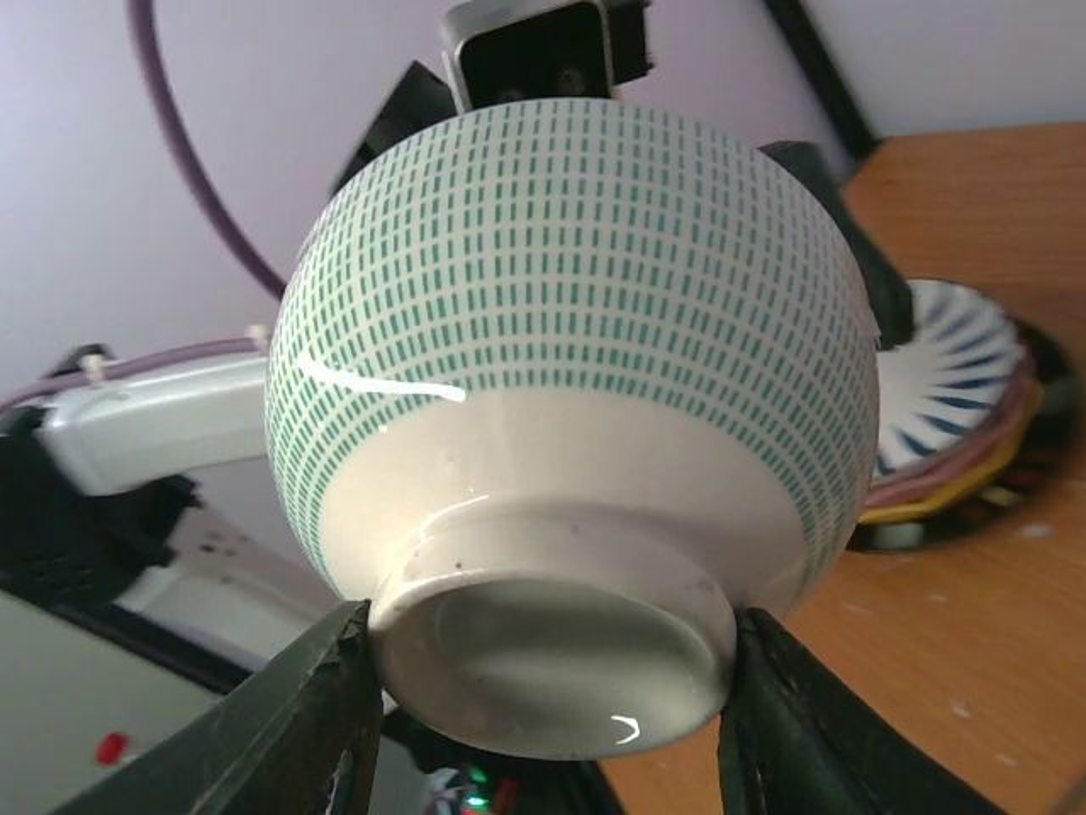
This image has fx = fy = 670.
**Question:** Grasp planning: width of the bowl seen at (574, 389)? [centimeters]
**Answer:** 9.3cm

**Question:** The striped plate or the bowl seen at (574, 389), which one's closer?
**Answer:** The bowl

